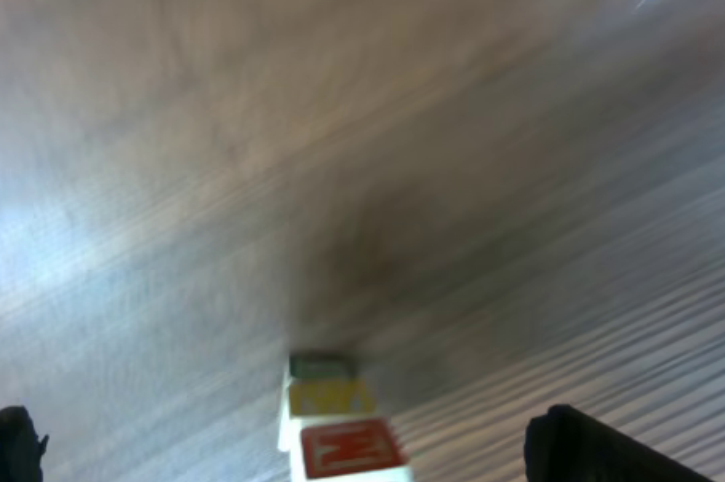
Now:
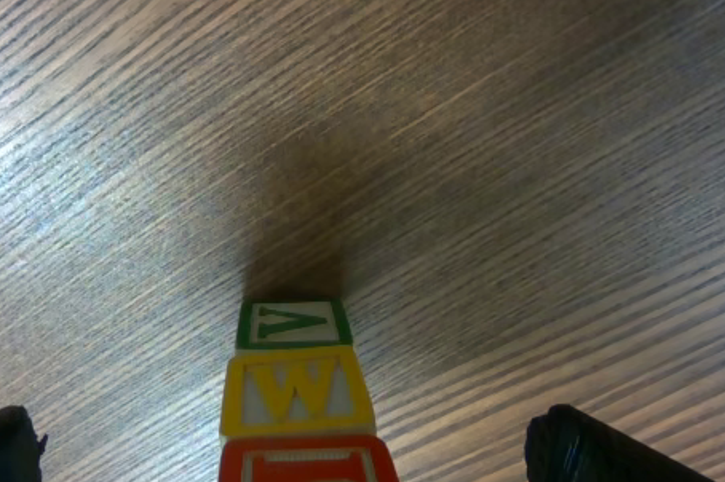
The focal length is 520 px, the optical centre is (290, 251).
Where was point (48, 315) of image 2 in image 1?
[135, 359]
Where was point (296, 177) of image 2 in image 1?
[304, 279]
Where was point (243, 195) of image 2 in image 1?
[271, 288]
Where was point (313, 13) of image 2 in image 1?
[320, 185]
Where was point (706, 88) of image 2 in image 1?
[553, 239]
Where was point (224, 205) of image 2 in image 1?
[258, 293]
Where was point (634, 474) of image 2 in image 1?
on the gripper
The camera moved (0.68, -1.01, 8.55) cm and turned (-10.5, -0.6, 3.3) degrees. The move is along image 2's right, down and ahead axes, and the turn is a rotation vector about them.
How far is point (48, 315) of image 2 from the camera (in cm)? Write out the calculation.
Same point in image 1: (135, 359)
Lens distortion: small
Corrected for the turn = (135, 359) rotated by (10.5, 0.6, -3.3) degrees = (148, 270)
Disparity in x = 148 - 48 = 100 px
Pixels from centre = 148 - 290 = -142 px
Depth = (focal length * move right - pixels from centre * move ahead) / disparity = (520 * 0.68 - (-142) * 8.55) / 100 = (353.6 - (-1214.1)) / 100 = 1567.7 / 100 = 15.7 cm
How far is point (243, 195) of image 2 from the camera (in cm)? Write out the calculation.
Same point in image 1: (271, 288)
Lens distortion: small
Corrected for the turn = (271, 288) rotated by (10.5, 0.6, -3.3) degrees = (276, 193)
Disparity in x = 276 - 243 = 33 px
Pixels from centre = 276 - 290 = -14 px
Depth = (focal length * move right - pixels from centre * move ahead) / disparity = (520 * 0.68 - (-14) * 8.55) / 33 = (353.6 - (-119.7)) / 33 = 473.3 / 33 = 14.3 cm
